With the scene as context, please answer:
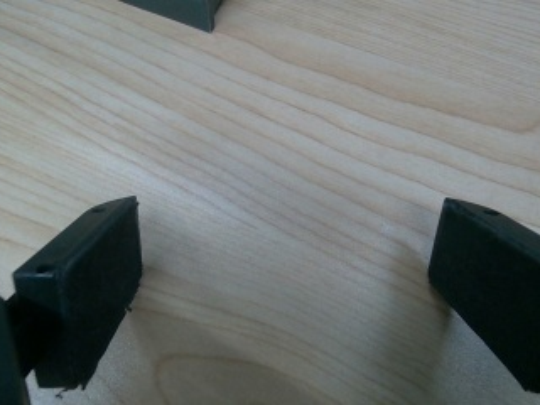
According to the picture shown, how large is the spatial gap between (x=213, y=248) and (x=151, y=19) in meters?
0.108

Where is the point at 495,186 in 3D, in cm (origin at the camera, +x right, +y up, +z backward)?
(7.1, 0.5, -11.9)

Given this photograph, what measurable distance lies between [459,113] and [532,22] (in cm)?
6.5

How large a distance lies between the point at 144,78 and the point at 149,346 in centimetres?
9.6

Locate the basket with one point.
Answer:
[179,9]

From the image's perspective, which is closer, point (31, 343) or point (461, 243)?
point (31, 343)

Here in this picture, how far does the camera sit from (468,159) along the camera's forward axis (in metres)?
0.124

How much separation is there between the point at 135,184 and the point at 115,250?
4.4 centimetres

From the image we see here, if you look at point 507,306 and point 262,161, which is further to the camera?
point 262,161

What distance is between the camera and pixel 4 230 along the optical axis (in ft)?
0.345

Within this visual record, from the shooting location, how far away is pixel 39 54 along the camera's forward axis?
0.461ft

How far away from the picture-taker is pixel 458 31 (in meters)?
0.154

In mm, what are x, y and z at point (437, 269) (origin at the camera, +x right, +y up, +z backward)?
(44, -18, -99)

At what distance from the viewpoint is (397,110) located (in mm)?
133

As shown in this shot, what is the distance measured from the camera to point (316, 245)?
0.107 m

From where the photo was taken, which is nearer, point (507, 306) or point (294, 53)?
point (507, 306)

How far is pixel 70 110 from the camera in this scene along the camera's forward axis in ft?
0.419

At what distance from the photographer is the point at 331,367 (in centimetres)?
9.2
